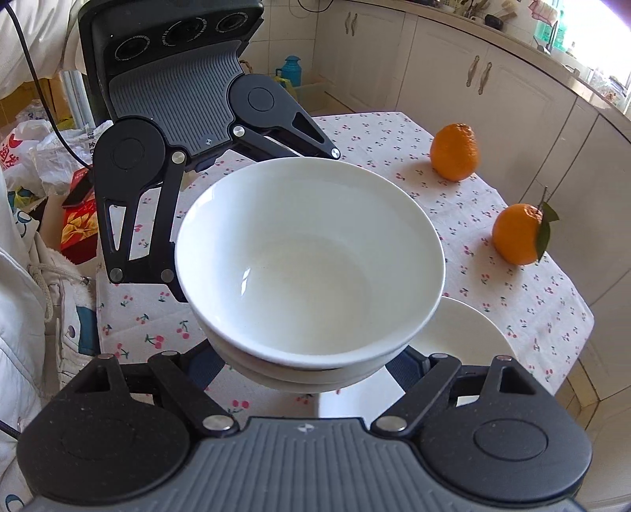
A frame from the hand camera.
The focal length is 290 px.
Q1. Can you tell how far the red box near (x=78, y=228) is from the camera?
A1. 47.2 centimeters

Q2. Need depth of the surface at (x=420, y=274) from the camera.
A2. 11.6 centimeters

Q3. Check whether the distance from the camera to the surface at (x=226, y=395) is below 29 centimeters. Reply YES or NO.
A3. YES

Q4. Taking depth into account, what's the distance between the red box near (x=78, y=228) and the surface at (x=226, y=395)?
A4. 51.8 centimeters

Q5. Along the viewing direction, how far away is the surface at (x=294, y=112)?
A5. 17.6 centimeters

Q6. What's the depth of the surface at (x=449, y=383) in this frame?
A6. 7.4 centimeters

